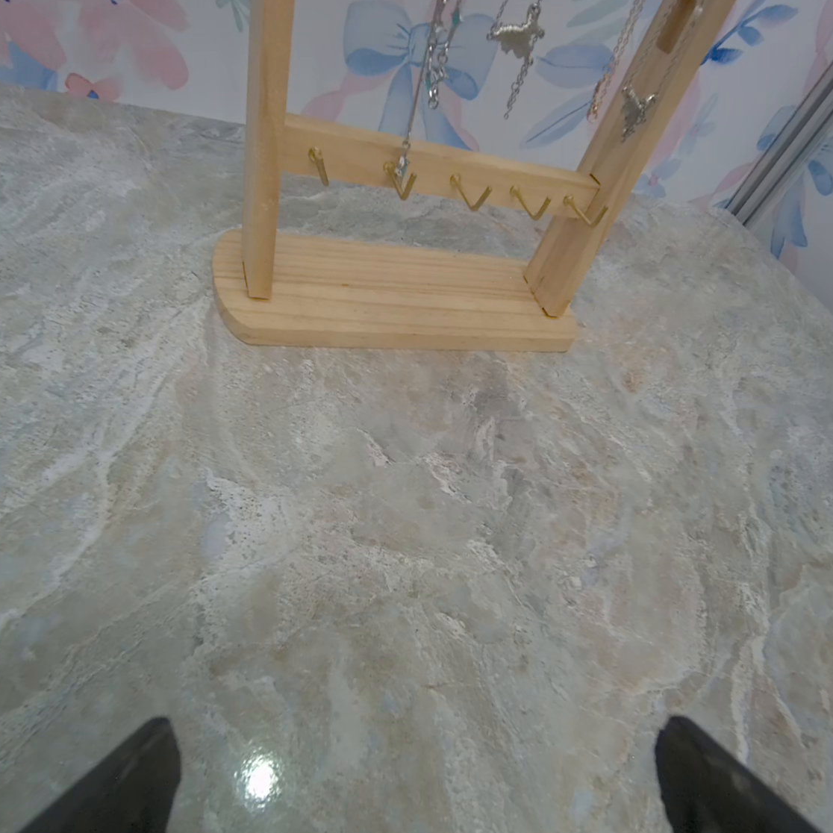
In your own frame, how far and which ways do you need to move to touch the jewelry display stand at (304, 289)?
7.0 centimetres left, 3.3 centimetres up and 24.9 centimetres forward
